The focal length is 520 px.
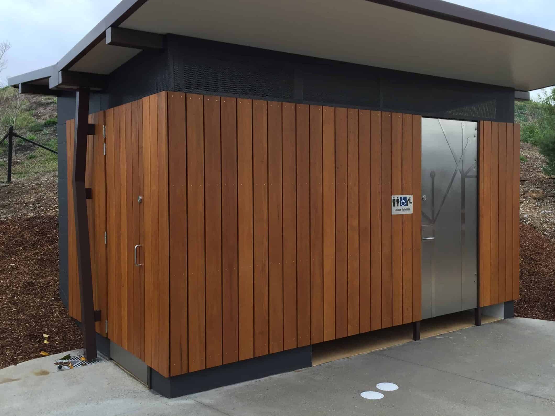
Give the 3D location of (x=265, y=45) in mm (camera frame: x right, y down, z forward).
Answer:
(-94, -1335, 4248)

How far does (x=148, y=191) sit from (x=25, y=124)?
538 inches

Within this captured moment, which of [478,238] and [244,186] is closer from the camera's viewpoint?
[244,186]

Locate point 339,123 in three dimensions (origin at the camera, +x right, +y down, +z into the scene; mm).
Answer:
(568, -782, 4774)

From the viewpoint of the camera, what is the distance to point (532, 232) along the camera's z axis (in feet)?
33.9

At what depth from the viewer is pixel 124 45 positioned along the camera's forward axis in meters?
3.78

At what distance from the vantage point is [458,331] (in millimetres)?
5807

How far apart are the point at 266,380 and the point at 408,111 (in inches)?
117

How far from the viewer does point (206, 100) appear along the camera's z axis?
13.2 ft

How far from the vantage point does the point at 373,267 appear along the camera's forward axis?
16.7 feet

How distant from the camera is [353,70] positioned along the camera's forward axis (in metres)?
4.91

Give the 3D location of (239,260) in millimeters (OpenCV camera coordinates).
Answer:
(-307, 422, 4248)

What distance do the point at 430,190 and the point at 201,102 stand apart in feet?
9.11

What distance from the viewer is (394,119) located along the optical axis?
5.16 metres

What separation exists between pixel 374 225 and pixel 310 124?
123cm

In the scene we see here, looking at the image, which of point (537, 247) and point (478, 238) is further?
point (537, 247)

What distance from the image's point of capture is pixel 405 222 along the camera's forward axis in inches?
209

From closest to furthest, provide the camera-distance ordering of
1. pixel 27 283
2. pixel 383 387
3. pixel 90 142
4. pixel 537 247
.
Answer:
1. pixel 383 387
2. pixel 90 142
3. pixel 27 283
4. pixel 537 247

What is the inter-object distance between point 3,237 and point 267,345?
236 inches

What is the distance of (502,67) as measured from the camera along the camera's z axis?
16.9 feet

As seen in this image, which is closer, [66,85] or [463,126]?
[66,85]

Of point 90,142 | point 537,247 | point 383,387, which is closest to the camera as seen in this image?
point 383,387

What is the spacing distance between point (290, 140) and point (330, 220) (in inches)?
33.1
